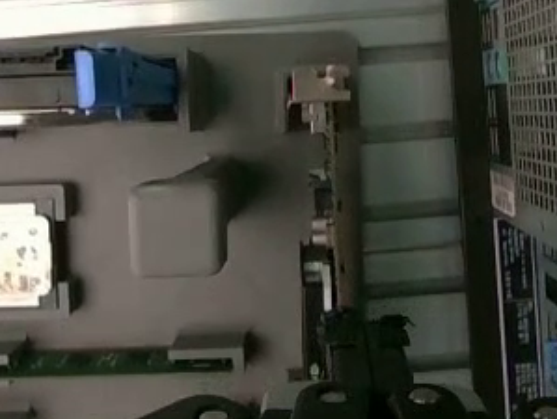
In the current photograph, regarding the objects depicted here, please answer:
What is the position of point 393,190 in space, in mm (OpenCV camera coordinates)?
(59, -10, 373)

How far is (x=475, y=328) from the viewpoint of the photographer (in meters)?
0.365

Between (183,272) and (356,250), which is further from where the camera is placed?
(356,250)

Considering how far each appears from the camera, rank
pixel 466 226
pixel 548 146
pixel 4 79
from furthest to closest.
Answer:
pixel 466 226
pixel 548 146
pixel 4 79

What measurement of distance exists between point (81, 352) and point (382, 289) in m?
0.154

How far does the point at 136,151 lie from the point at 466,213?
0.166 meters

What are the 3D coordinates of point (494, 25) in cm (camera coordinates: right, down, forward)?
(9.7, -8.3, 31.8)

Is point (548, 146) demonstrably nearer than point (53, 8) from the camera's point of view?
Yes

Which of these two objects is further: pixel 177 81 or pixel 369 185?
pixel 369 185

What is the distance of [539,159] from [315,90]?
9.7 cm

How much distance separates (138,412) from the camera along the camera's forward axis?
1.270ft

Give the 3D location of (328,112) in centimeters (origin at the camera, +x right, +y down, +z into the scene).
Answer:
(2.0, -3.8, 28.5)

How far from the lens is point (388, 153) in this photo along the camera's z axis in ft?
1.214

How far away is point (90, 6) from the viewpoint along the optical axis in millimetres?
366

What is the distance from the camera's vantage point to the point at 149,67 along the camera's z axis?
27.6cm

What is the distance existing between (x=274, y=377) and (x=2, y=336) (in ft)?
0.450

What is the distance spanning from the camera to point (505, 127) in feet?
1.051

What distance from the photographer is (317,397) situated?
112mm

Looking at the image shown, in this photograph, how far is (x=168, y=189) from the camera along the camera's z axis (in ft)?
0.755

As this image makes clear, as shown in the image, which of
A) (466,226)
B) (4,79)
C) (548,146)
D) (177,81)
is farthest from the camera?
(466,226)

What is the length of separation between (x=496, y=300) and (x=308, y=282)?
4.47 inches

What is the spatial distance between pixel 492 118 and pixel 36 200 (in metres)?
0.222

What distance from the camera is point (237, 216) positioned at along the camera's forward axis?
373 millimetres
